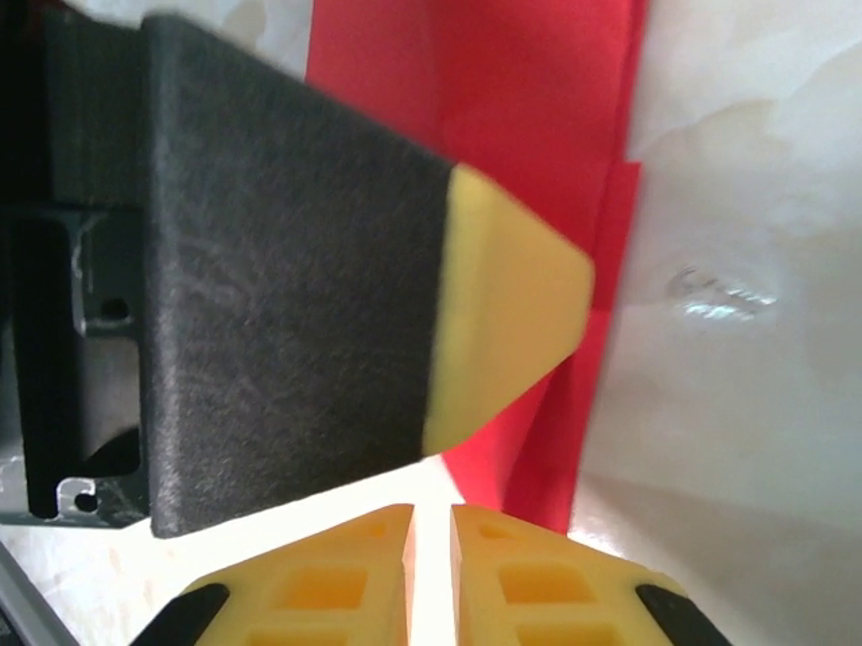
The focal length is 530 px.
> For a student exercise: find the displacement, in the gripper frame, from the fingertips to the red paper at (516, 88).
[A] 1.7 cm right; 7.0 cm down; 5.2 cm forward [B] 1.7 cm right; 7.0 cm up; 5.2 cm forward
B
